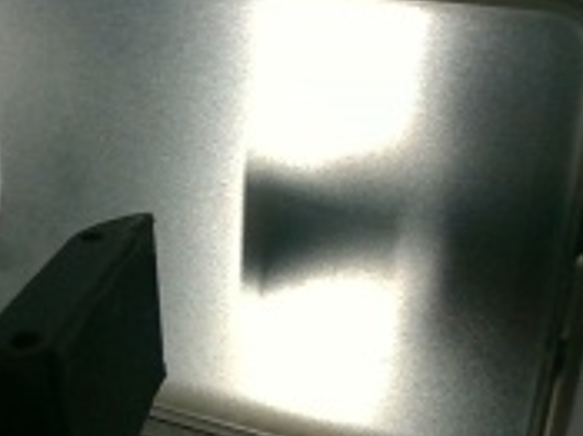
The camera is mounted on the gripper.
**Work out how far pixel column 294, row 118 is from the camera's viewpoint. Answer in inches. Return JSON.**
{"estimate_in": 4.5}

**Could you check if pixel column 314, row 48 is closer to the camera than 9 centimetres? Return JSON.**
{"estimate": false}

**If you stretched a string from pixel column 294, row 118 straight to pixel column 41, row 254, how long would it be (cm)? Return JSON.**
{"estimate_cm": 5.9}

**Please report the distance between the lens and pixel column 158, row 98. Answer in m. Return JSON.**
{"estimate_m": 0.124}

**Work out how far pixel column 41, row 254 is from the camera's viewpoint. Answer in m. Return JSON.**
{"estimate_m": 0.141}

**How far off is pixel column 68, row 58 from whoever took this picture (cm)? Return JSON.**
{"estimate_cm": 12.9}

